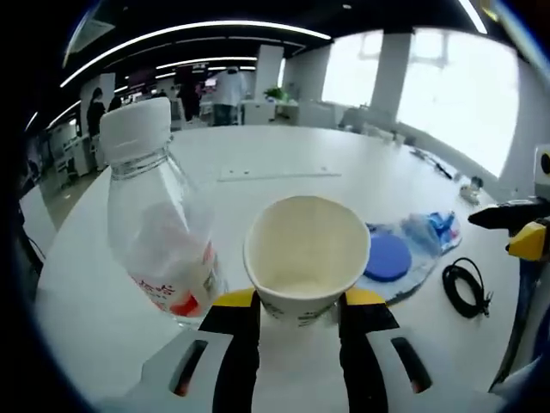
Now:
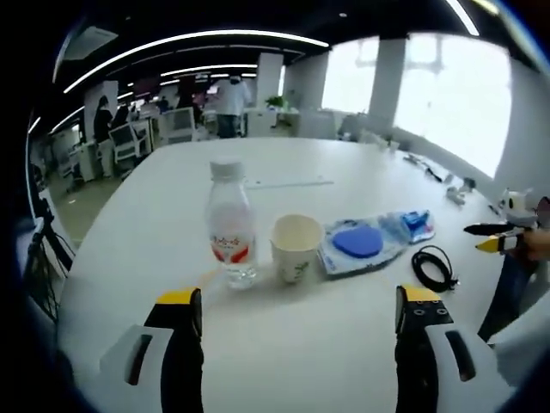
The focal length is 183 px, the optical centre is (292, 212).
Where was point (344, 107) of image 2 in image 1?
[345, 100]
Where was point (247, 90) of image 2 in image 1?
[244, 81]
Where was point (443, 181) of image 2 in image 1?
[452, 178]
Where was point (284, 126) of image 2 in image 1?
[282, 118]
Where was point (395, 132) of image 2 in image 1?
[399, 128]
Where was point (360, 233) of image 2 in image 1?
[383, 245]
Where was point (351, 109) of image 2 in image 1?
[353, 103]
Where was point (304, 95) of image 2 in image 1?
[304, 88]
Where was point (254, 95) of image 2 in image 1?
[253, 87]
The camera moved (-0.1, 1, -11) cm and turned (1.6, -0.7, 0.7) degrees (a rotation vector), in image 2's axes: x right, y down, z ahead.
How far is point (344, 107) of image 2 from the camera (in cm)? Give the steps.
Same point in image 1: (345, 100)
Lens distortion: too large to triangulate
Depth ≈ 328.5 cm
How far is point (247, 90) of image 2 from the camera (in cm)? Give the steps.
Same point in image 1: (244, 81)
Lens distortion: too large to triangulate
Depth ≈ 217.1 cm
